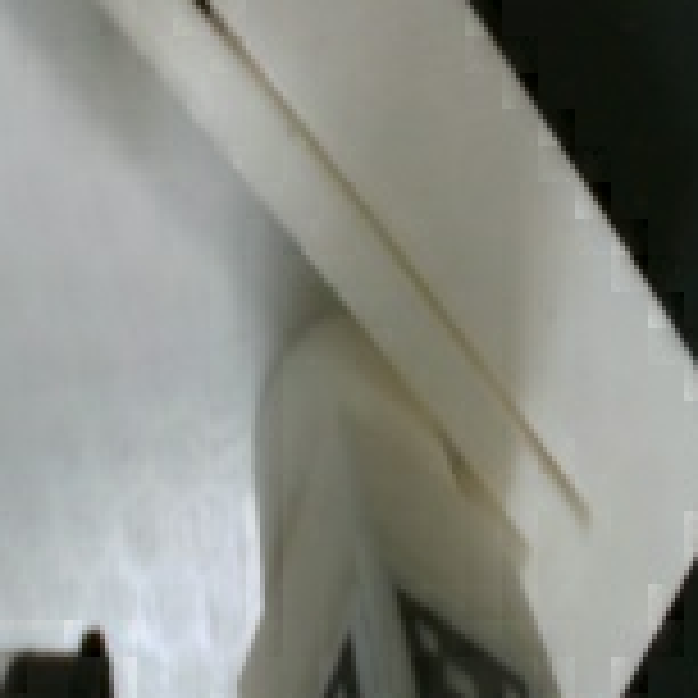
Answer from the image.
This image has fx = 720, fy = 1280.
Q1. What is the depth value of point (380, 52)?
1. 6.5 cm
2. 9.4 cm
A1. 2.

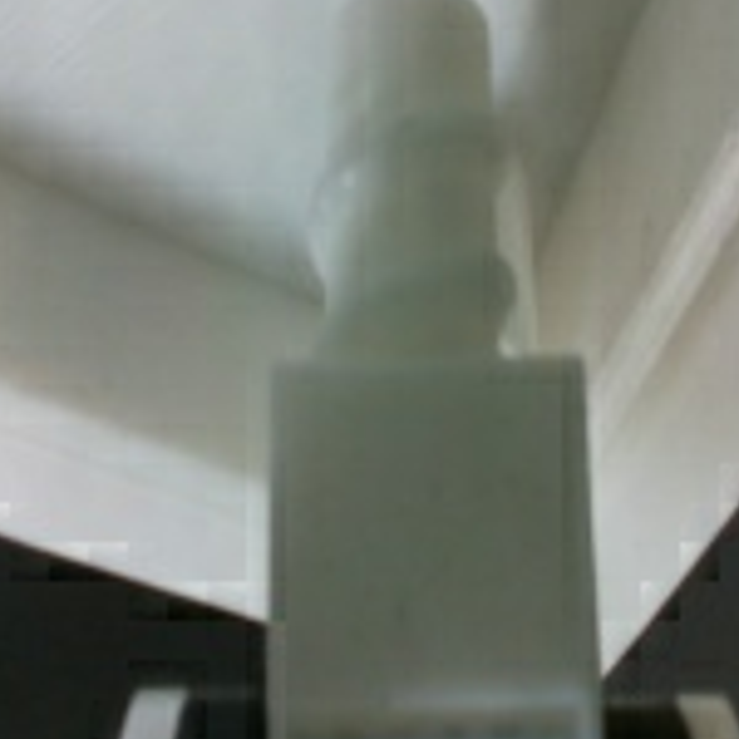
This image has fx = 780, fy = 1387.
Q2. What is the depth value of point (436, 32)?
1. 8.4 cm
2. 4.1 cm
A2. 1.

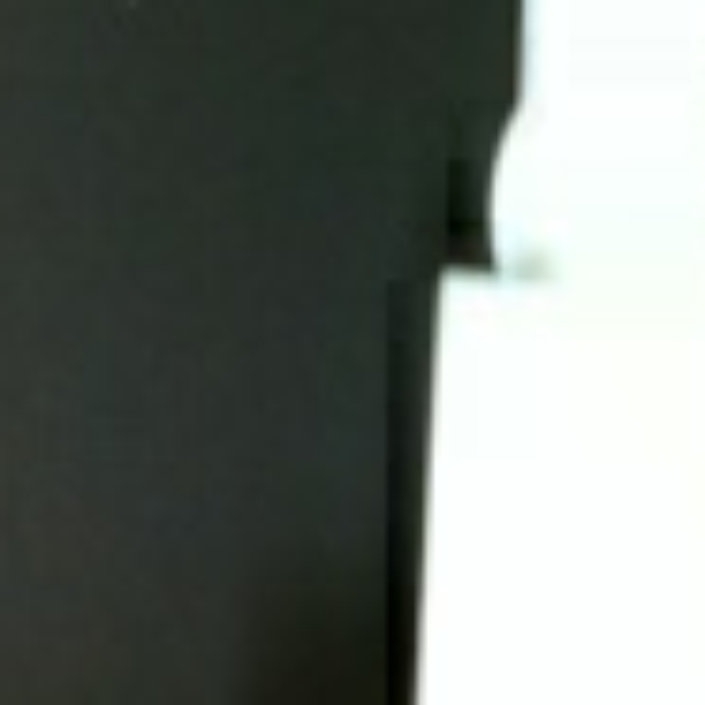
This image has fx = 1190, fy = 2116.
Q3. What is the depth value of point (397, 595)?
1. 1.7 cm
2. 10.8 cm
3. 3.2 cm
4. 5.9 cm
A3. 2.

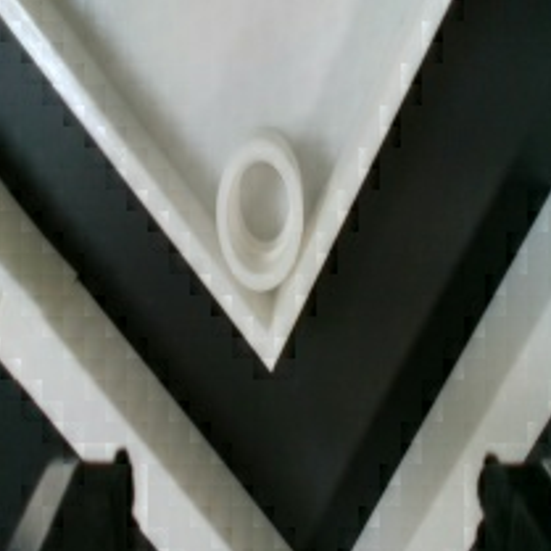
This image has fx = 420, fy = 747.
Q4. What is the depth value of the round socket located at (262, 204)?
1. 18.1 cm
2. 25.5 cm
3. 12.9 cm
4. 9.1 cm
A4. 1.

